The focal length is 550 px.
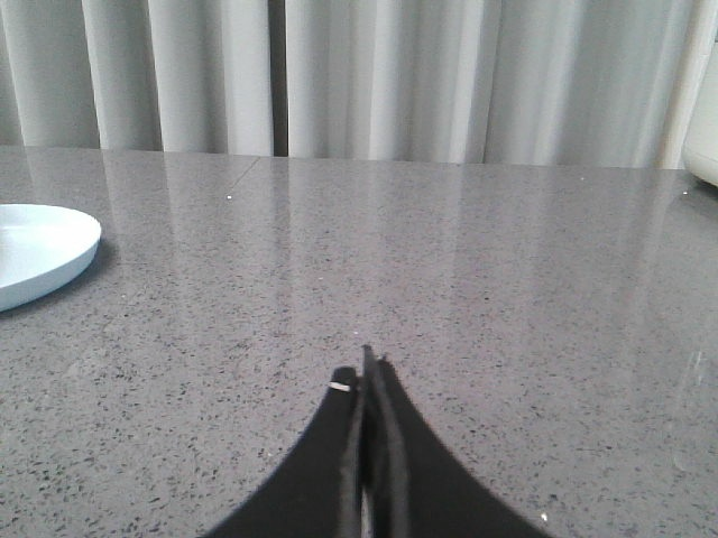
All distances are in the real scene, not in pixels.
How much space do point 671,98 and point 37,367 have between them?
30.61 inches

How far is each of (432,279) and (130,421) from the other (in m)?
0.229

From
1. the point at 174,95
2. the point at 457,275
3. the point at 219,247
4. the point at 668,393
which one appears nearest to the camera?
the point at 668,393

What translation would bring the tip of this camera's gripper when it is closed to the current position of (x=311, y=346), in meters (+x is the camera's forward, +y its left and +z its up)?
(0.200, 0.028, -0.020)

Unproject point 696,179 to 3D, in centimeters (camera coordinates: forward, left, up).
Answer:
(71.8, -43.9, 9.8)

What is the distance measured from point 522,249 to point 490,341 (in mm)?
165

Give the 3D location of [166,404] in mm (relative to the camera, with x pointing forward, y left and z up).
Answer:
(267, 91, -71)

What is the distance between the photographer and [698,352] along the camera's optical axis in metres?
0.325

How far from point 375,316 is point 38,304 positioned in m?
0.214

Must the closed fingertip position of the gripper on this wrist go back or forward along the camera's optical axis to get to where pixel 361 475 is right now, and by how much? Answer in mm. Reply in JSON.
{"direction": "back", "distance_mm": 33}

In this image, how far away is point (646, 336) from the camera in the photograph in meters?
0.340

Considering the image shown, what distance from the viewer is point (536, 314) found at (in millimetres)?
362

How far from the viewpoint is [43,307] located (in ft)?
1.148

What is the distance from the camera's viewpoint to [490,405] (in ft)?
0.895

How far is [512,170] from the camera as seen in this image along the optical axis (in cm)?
74.2

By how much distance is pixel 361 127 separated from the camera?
76.6 centimetres

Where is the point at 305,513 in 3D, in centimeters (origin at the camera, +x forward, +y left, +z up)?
(6.6, 0.6, -3.0)

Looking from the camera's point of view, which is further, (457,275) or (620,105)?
(620,105)

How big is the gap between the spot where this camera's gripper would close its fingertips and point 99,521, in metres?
0.146

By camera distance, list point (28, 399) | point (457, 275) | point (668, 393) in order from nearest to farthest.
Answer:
1. point (28, 399)
2. point (668, 393)
3. point (457, 275)

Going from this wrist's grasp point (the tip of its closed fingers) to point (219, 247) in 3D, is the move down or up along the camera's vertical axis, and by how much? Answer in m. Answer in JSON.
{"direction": "up", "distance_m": 0.039}

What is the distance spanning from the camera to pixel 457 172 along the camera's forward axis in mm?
724

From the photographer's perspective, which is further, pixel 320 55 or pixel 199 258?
pixel 320 55

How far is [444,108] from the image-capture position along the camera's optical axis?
0.742 m

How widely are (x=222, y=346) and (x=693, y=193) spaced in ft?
1.969

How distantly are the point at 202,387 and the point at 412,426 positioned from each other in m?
0.214

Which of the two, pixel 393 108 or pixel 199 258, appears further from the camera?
pixel 393 108
